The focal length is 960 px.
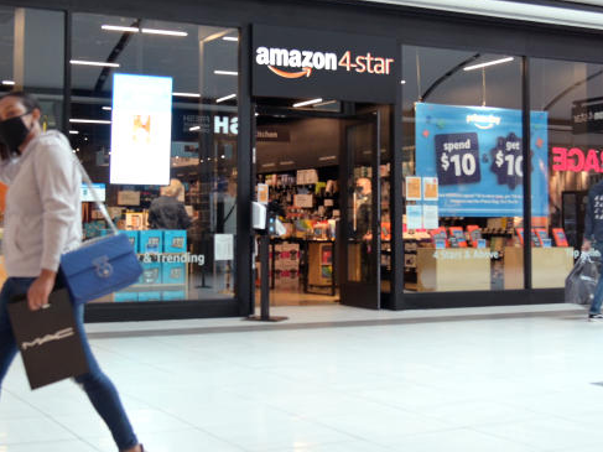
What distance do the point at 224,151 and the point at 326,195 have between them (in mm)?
3628

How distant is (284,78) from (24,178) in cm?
656

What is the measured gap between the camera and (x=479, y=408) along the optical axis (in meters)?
5.16

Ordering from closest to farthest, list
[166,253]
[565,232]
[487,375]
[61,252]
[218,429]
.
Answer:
[61,252] → [218,429] → [487,375] → [166,253] → [565,232]

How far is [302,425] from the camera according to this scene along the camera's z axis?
467cm

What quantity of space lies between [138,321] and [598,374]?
14.3 ft

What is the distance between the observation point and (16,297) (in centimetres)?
331

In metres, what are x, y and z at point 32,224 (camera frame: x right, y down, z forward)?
(-0.94, 0.00, 3.31)

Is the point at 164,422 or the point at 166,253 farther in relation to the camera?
the point at 166,253

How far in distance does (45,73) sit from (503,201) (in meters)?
5.41

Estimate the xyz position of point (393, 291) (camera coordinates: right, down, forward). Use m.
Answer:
(0.98, 0.70, 10.40)

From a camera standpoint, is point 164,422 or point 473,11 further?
point 473,11

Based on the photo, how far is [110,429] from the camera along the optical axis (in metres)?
3.47

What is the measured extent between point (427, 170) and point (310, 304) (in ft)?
6.69

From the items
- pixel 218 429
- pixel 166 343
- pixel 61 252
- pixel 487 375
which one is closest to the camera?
pixel 61 252

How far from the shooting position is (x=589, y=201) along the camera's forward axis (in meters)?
9.53

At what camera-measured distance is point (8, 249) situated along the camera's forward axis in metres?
3.37

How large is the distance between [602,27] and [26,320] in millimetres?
9778

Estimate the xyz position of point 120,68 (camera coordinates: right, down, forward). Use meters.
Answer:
(-1.71, -1.49, 8.94)

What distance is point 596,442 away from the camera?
438 cm

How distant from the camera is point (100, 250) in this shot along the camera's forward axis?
3.39m

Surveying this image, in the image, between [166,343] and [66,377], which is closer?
[66,377]

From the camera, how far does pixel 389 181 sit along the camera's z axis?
10509mm
